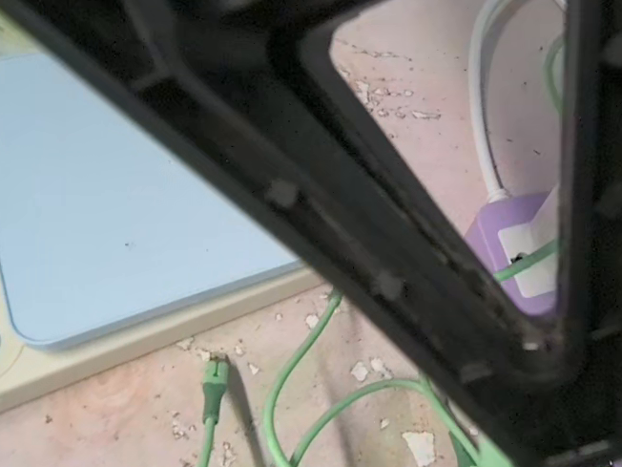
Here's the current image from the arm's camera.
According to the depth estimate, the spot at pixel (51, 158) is 299 mm from the camera.
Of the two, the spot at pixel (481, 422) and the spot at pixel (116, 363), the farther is the spot at pixel (116, 363).
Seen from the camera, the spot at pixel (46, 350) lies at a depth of 271 mm.
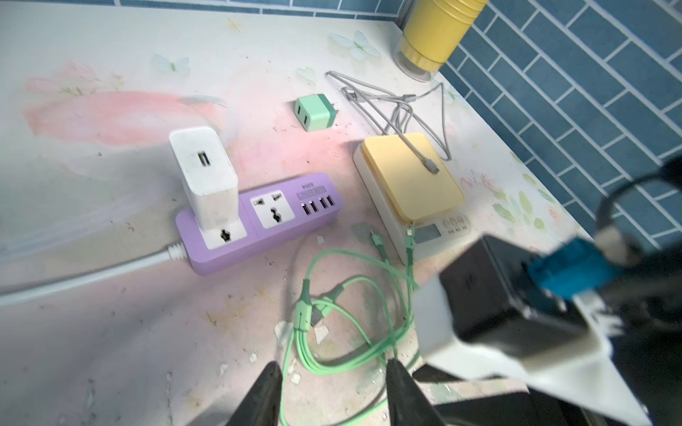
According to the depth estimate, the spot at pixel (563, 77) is 488 mm from the camera.
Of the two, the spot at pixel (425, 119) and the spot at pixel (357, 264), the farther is the spot at pixel (425, 119).
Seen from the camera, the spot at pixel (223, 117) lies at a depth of 296 mm.
